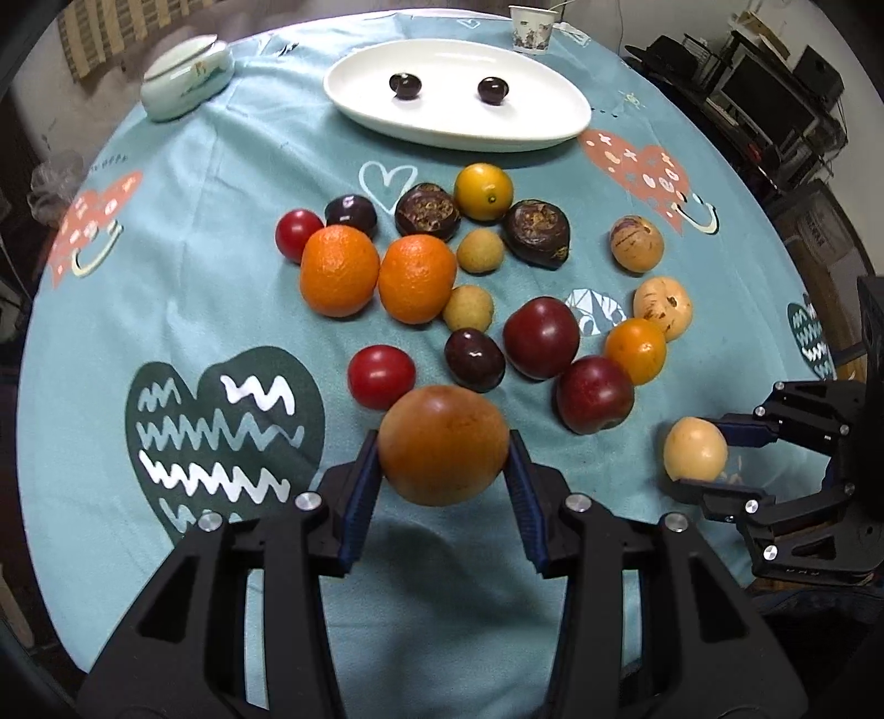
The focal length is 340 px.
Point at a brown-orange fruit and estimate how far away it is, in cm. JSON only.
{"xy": [443, 446], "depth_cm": 9.4}
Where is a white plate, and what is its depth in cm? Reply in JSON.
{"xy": [442, 130], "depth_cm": 19.2}
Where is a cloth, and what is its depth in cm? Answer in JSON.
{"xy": [183, 288], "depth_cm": 17.0}
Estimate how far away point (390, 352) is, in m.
0.152
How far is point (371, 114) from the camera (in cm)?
19.4
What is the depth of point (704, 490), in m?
0.118
